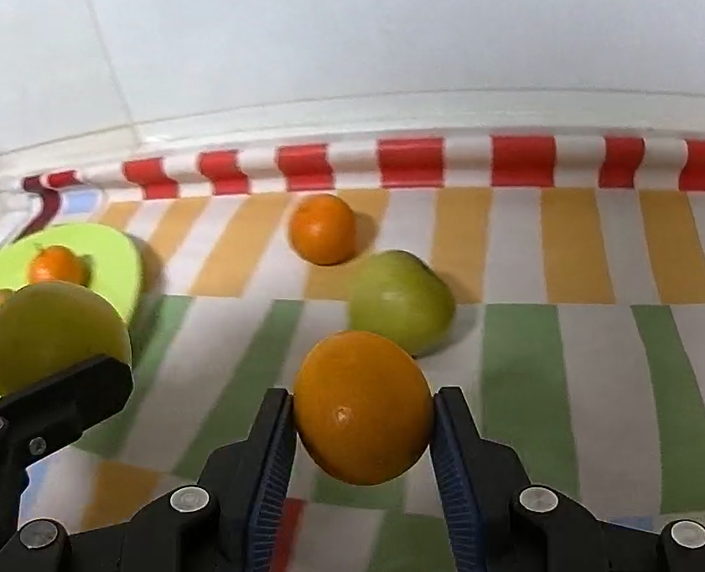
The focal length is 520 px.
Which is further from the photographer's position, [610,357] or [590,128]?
[590,128]

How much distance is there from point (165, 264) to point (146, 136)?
0.130 meters

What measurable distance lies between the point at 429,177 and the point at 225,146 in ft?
0.492

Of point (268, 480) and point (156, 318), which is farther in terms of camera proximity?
point (156, 318)

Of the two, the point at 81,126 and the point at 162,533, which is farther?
the point at 81,126

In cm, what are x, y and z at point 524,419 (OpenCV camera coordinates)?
(7.4, 5.8, 20.9)

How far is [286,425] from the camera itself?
11.0 centimetres

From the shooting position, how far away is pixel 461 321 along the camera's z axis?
25.7 centimetres

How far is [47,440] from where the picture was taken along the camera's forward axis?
10.9 cm

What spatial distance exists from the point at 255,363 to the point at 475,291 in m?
0.121

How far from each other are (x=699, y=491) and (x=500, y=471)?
5.73 inches

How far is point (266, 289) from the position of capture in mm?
301

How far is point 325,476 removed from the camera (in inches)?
8.11

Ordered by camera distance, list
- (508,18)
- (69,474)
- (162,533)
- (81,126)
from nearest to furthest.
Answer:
(162,533) < (69,474) < (508,18) < (81,126)

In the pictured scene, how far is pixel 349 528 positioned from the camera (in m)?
0.187

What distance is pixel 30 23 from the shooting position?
12.88 inches

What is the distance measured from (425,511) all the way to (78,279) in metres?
0.262

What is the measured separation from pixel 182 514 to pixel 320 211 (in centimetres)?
23.0

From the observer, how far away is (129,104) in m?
0.373

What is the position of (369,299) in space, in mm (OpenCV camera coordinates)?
(7, 6, 228)

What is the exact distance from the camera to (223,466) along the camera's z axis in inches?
3.57

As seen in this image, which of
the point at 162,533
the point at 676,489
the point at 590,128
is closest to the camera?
the point at 162,533

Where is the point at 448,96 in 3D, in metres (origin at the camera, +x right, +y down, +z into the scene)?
(0.063, -0.125, 0.322)
